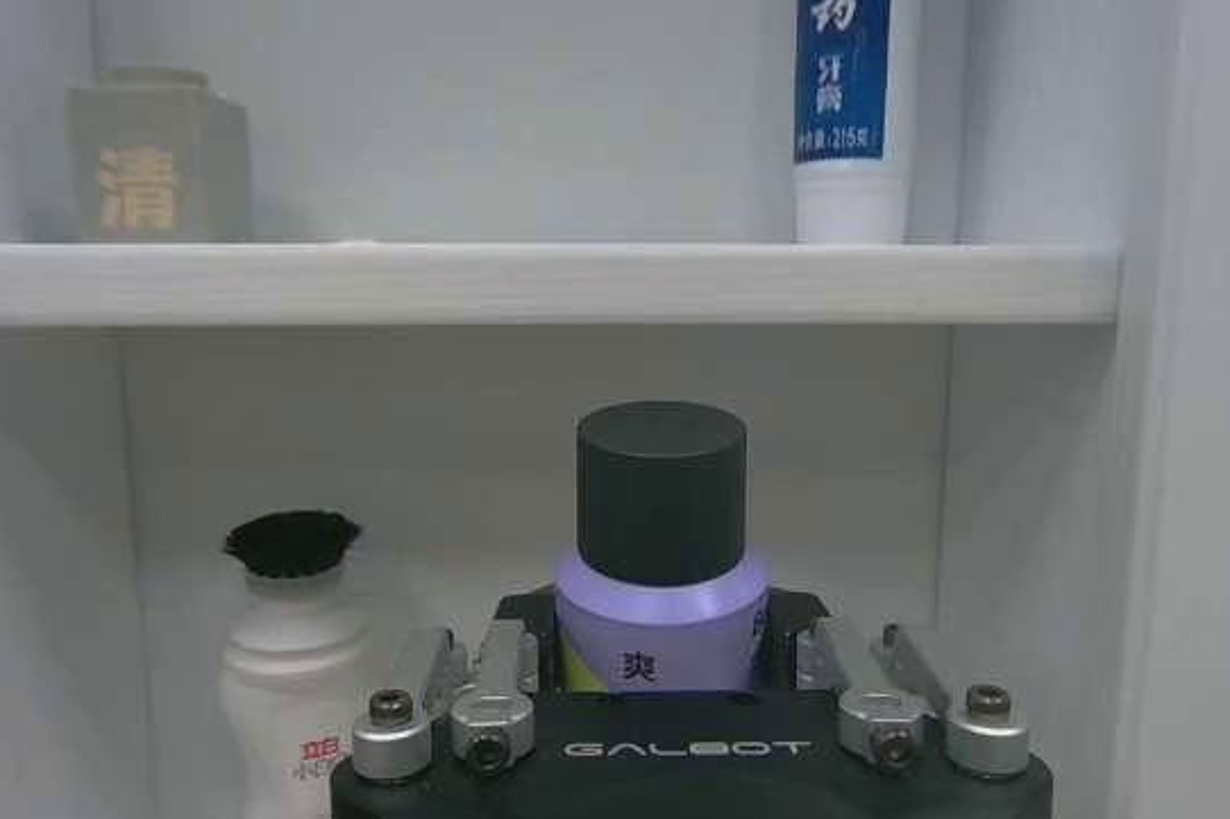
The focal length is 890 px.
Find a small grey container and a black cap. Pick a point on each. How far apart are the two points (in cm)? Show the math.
Small grey container: pixel (162, 146), depth ≈ 22.0 cm
Black cap: pixel (293, 543), depth ≈ 25.2 cm
Offset across the image ≈ 10.6 cm
Depth offset = 25.2 − 22.0 = 3.2 cm
Total distance = √(offset across the image² + depth offset²) = √(10.6² + 3.2²) = 11.1 cm
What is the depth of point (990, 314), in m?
0.200
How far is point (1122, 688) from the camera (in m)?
0.201
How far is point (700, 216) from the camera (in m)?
0.282
